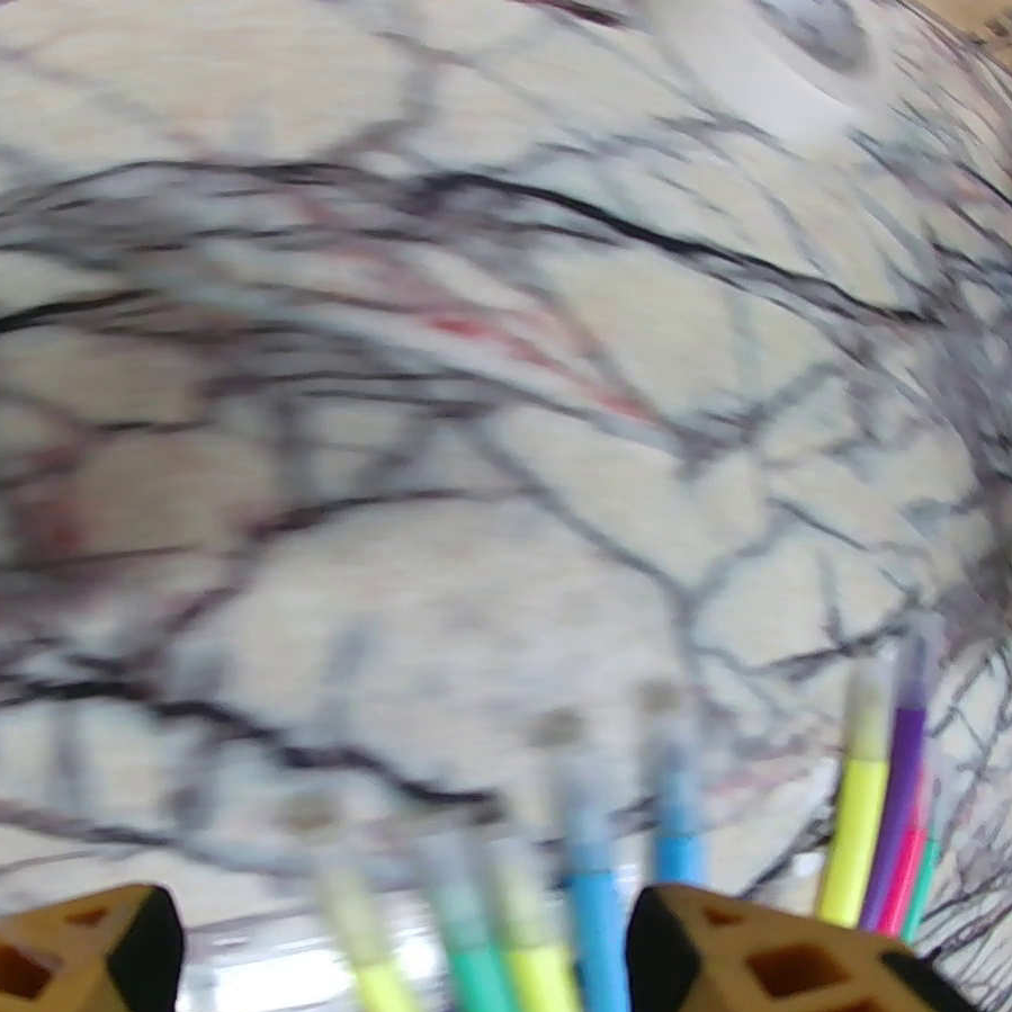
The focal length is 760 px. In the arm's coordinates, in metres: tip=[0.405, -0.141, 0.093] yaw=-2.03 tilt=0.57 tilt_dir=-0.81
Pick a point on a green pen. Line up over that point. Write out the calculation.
Green pen: at (440, 838)
Spot straight below the gripper: (290, 766)
Offset right in the image: about 0.037 m
Offset up in the image: about -0.022 m
Image right, in the arm's axes = (cos(yaw), sin(yaw)) = (cos(-2.03), sin(-2.03)) = (-0.443, -0.896)
Image up, in the arm's axes = (-sin(yaw), cos(yaw)) = (0.896, -0.443)
Move = offset right * image right + offset up * image up = 0.037 * (-0.443, -0.896) + (-0.022) * (0.896, -0.443) = (-0.036, -0.023) m
New position = tip + move = (0.405, -0.141) + (-0.036, -0.023) = (0.369, -0.164) m
Length of the move = sqrt((-0.036)^2 + (-0.023)^2) = 0.043 m
Already lined up (within 0.02 m)? 0.043 >= 0.02, so no
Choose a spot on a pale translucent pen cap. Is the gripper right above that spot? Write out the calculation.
Pale translucent pen cap: at (870, 686)
Spot straight below the gripper: (290, 766)
Offset right in the image: about 0.200 m
Offset up in the image: about 0.006 m
Image right, in the arm's axes = (cos(yaw), sin(yaw)) = (cos(-2.03), sin(-2.03)) = (-0.443, -0.896)
Image up, in the arm's axes = (-sin(yaw), cos(yaw)) = (0.896, -0.443)
Move = offset right * image right + offset up * image up = 0.200 * (-0.443, -0.896) + 0.006 * (0.896, -0.443) = (-0.083, -0.182) m
New position = tip + move = (0.405, -0.141) + (-0.083, -0.182) = (0.322, -0.323) m
Length of the move = sqrt((-0.083)^2 + (-0.182)^2) = 0.200 m
Lined up (within 0.02 m)? 0.200 >= 0.02, so no
